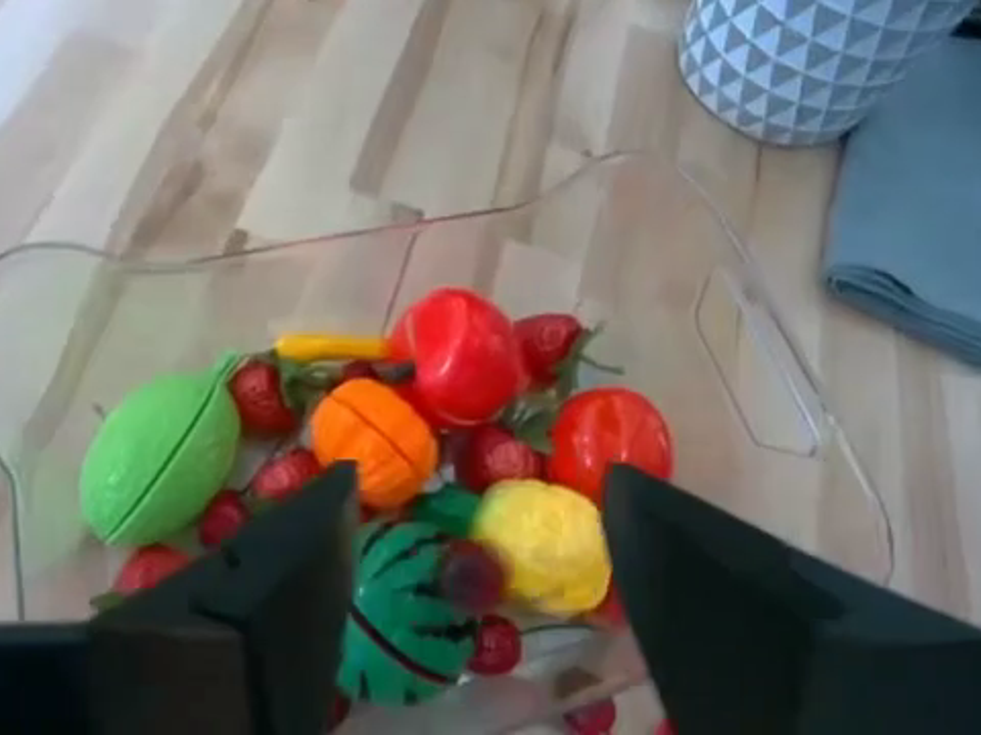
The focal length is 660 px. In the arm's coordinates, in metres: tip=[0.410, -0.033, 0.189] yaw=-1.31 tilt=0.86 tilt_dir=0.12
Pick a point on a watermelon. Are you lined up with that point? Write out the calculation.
Watermelon: pixel (401, 611)
Going straight down, the gripper lands at: (396, 606)
Gap right in the picture ≈ 0.002 m
Gap up in the picture ≈ -0.001 m
Picture right, in the arm's axes = (cos(yaw), sin(yaw)) = (cos(-1.31), sin(-1.31)) = (0.258, -0.966)
Picture up, in the arm's axes = (-sin(yaw), cos(yaw)) = (0.966, 0.258)
Move = gap right × picture right + gap up × picture up = 0.002 × (0.258, -0.966) + (-0.001) × (0.966, 0.258) = (0.000, -0.002) m
Goal = tip + move = (0.410, -0.033) + (0.000, -0.002) = (0.410, -0.035) m
Length of the move = √(0.000² + (-0.002)²) = 0.002 m
Lined up (within 0.02 m)? 0.002 < 0.02, so yes
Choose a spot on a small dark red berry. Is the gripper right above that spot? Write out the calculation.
Small dark red berry: pixel (475, 576)
Going straight down, the gripper lands at: (396, 606)
Gap right in the picture ≈ 0.028 m
Gap up in the picture ≈ 0.012 m
Picture right, in the arm's axes = (cos(yaw), sin(yaw)) = (cos(-1.31), sin(-1.31)) = (0.258, -0.966)
Picture up, in the arm's axes = (-sin(yaw), cos(yaw)) = (0.966, 0.258)
Move = gap right × picture right + gap up × picture up = 0.028 × (0.258, -0.966) + 0.012 × (0.966, 0.258) = (0.019, -0.024) m
Goal = tip + move = (0.410, -0.033) + (0.019, -0.024) = (0.429, -0.057) m
Length of the move = √(0.019² + (-0.024)²) = 0.031 m
Lined up (within 0.02 m)? 0.031 ≥ 0.02, so no
